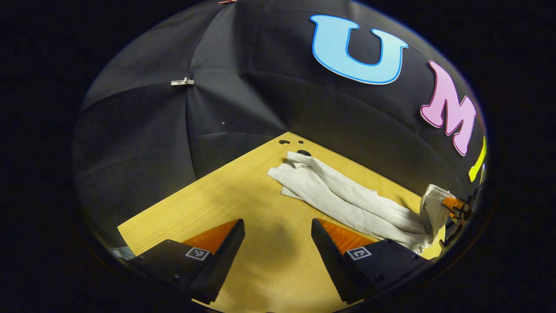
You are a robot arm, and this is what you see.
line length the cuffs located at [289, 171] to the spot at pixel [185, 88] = 53.2 centimeters
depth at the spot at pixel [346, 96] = 37.0 centimeters
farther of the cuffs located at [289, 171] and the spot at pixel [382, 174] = the spot at pixel [382, 174]
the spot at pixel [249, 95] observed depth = 53.5 centimeters
